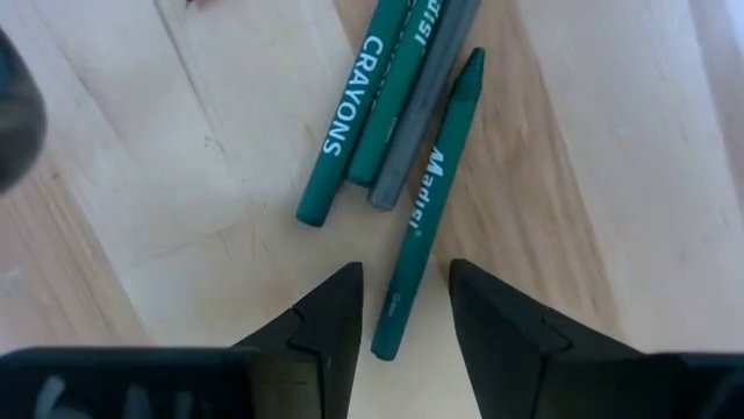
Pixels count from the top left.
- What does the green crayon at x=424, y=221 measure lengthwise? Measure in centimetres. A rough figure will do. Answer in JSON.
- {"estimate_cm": 9}
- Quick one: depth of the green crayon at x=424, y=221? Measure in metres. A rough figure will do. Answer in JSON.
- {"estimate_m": 0.10}
